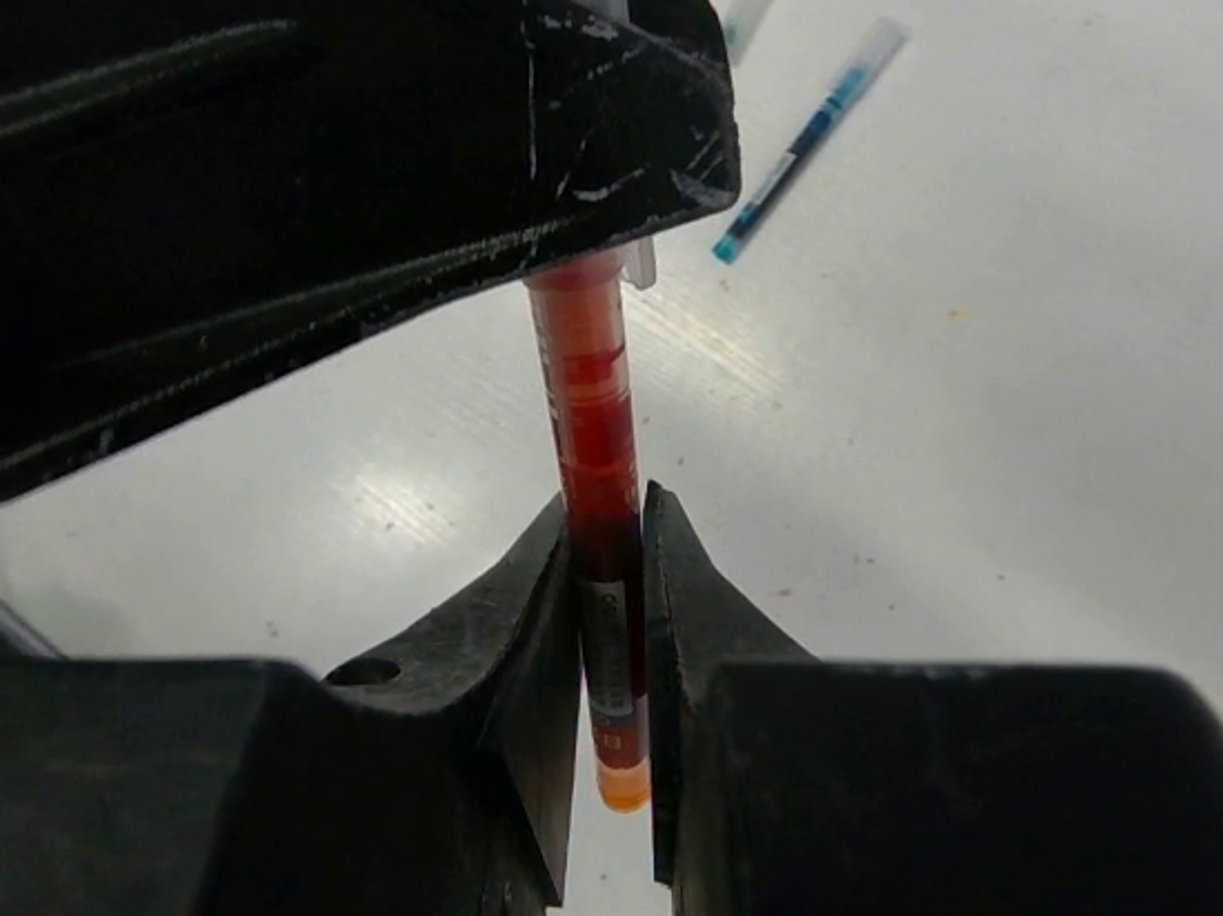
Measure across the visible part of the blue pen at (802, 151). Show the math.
Actual size ≈ 14.4 cm
Edges: (723, 261), (896, 23)
Size in the image = √((896 − 723)² + (261 − 23)²) = 294 px
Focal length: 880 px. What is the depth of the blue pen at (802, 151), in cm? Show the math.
Depth = focal length × actual size / size in the image = 880 × 14.4 / 294 = 43.1 cm
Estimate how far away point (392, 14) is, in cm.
6.5
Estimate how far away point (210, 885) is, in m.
0.030
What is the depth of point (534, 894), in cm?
8.4
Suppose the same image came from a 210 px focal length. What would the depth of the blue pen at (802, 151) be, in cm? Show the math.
Depth = focal length × actual size / size in the image = 210 × 14.4 / 294 = 10.3 cm
